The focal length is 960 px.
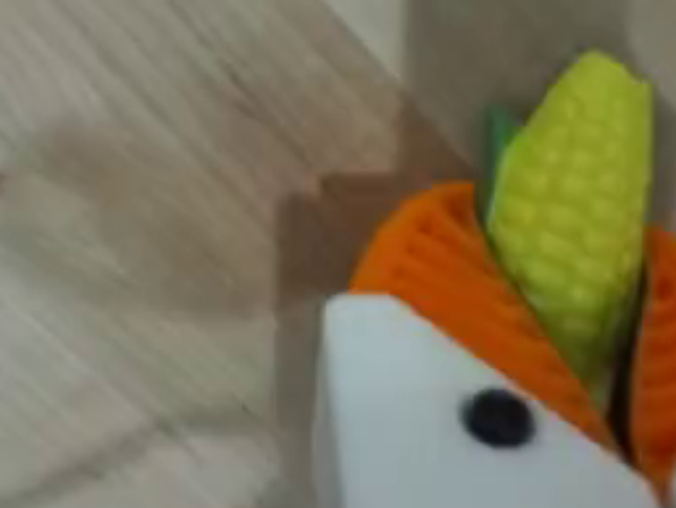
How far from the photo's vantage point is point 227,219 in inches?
7.93

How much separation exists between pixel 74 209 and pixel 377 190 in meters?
0.064

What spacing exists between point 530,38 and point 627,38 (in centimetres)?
1.9

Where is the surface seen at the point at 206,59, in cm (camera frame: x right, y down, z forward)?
(-2.6, -3.9, 18.8)

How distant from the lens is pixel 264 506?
230 millimetres

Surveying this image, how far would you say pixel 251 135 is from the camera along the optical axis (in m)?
0.194

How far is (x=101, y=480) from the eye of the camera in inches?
8.86

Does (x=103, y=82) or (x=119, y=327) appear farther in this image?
(x=119, y=327)

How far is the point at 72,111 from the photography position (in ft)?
0.624

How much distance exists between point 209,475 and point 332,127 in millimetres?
88

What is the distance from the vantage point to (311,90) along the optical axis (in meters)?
0.191

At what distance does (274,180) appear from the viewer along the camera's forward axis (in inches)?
7.81

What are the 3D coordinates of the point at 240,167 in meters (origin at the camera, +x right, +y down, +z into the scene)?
(-0.020, -0.018, 0.197)

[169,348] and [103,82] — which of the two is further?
[169,348]

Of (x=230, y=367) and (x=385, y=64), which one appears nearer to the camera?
(x=385, y=64)

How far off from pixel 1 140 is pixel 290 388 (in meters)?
0.083

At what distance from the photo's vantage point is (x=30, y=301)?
206 millimetres

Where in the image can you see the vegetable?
(574,206)
